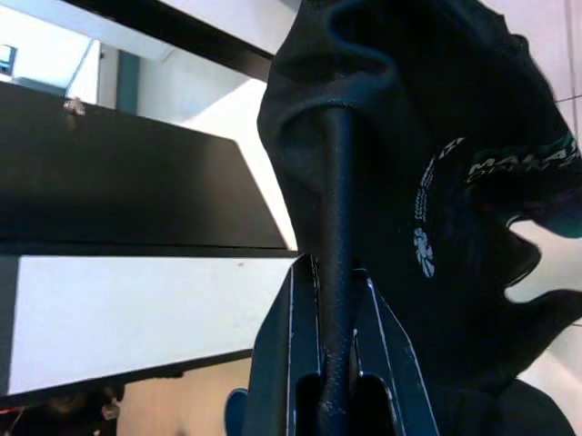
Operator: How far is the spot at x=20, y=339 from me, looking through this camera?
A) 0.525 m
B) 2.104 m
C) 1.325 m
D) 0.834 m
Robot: D
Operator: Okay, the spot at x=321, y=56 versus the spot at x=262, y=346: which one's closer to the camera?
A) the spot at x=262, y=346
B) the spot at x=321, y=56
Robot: A
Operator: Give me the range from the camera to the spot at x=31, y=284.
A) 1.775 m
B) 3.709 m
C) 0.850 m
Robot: C
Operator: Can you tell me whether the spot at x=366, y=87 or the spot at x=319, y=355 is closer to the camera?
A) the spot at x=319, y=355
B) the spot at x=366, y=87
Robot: A
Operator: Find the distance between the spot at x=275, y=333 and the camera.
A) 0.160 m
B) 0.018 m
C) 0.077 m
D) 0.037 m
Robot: C
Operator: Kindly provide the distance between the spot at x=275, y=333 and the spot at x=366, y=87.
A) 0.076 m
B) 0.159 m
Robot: A
